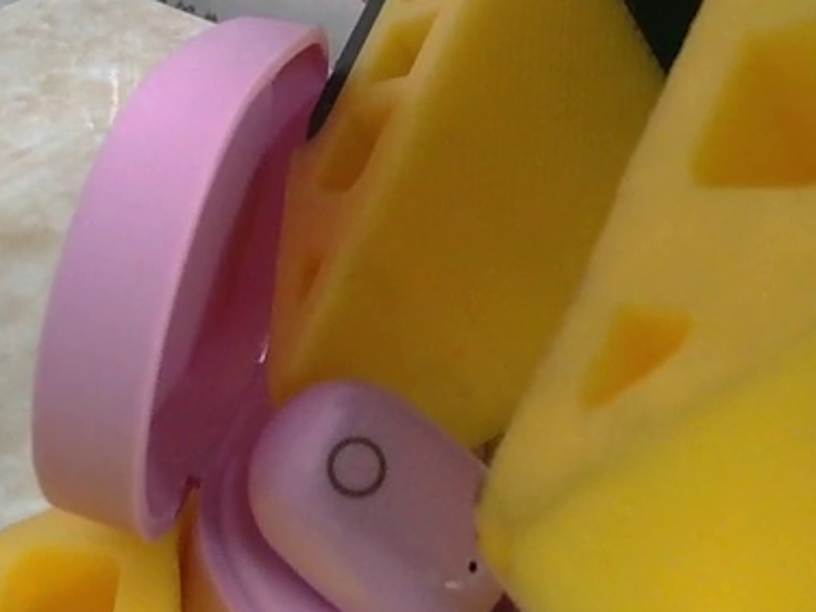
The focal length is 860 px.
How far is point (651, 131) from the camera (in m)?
0.050
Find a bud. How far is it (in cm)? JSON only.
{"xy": [366, 502], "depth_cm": 6.1}
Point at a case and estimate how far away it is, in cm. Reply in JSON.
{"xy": [146, 310], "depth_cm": 5.6}
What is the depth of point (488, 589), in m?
0.062
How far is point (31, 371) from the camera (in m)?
0.406
